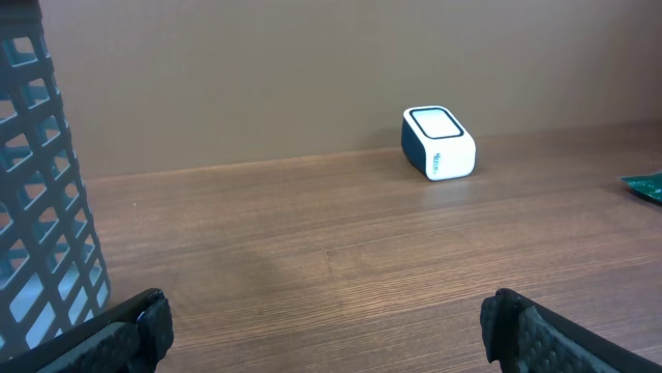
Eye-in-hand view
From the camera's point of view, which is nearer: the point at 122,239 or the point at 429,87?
the point at 122,239
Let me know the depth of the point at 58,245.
approximately 220 millimetres
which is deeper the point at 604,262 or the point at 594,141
the point at 594,141
